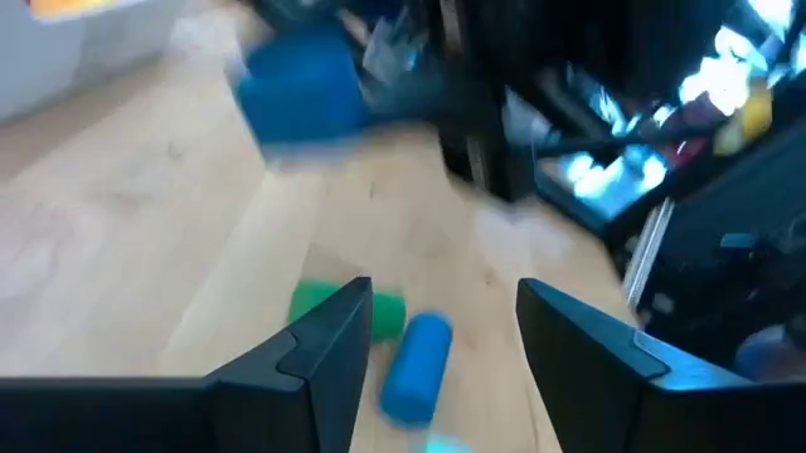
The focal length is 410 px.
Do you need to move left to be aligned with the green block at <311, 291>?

yes

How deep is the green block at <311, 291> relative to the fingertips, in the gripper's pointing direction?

roughly 9.4 centimetres

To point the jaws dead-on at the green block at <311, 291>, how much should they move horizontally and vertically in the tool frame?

left: 6.0 centimetres, then down: 4.8 centimetres

